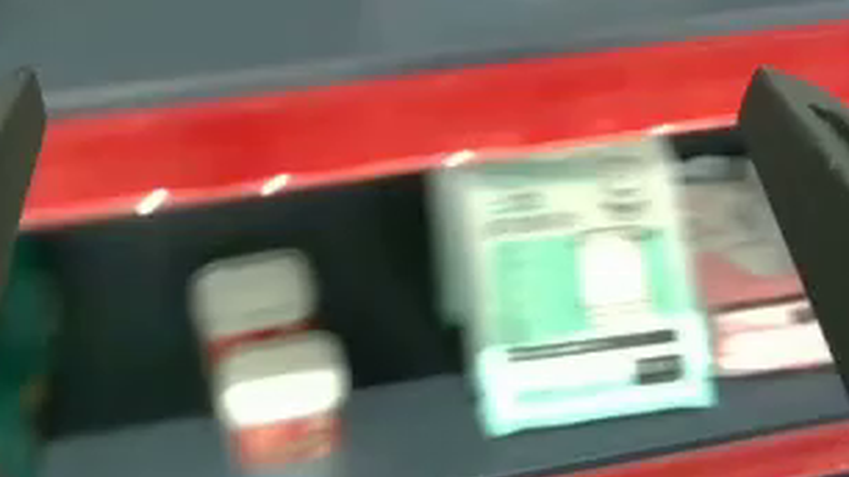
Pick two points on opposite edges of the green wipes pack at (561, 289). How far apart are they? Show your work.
Real span ≈ 19.3 cm
Edge pixels: (445, 307), (689, 270)
Span in pixels = √((689 - 445)² + (307 - 270)²) = 247 px
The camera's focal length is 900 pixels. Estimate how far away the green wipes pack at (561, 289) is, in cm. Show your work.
Depth = focal length × real span / span in pixels = 900 × 19.3 / 247 = 70.3 cm
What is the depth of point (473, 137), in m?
0.374
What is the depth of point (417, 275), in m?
0.793
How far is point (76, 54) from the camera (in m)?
0.376
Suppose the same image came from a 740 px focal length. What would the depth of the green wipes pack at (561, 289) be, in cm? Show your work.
Depth = focal length × real span / span in pixels = 740 × 19.3 / 247 = 57.8 cm
